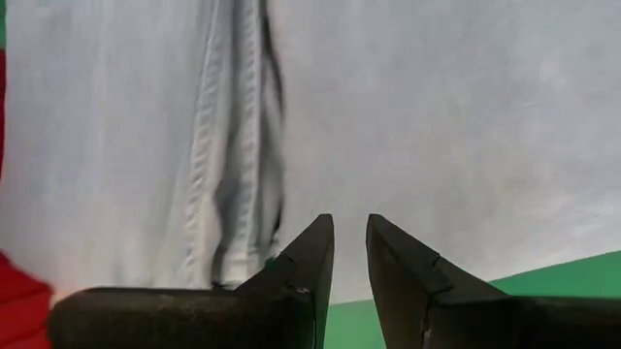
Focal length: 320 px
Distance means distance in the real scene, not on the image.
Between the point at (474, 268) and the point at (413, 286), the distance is 0.136 m.
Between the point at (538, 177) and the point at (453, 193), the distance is 0.044 m.
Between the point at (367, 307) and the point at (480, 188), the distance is 0.097 m.
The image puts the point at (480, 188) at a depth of 0.177 m.
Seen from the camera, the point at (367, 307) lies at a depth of 0.191 m.
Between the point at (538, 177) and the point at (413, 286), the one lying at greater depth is the point at (538, 177).
